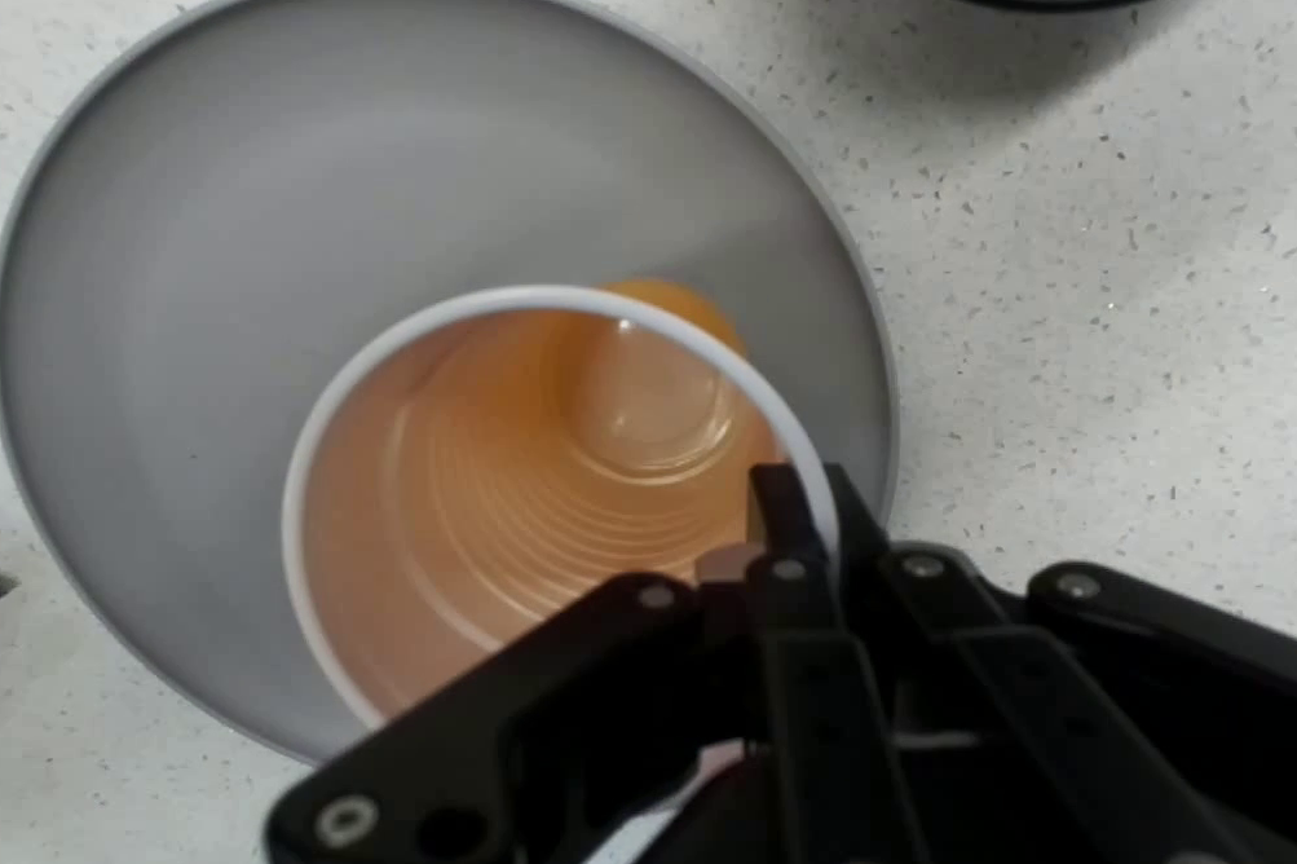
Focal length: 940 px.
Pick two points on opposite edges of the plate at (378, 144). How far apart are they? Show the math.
Actual size ≈ 25.1 cm
Edges: (20, 490), (786, 152)
Size in pixels = √((786 - 20)² + (490 - 152)²) = 837 px
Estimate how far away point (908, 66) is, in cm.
24.2
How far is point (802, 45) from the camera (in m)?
0.24
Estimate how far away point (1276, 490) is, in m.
0.28
